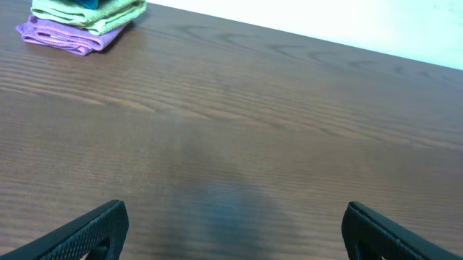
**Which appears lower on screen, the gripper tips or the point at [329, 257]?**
The point at [329, 257].

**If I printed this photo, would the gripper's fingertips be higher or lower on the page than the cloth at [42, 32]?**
Lower.

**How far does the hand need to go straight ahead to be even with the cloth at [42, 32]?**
29.3 cm.

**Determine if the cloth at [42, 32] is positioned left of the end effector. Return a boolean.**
True

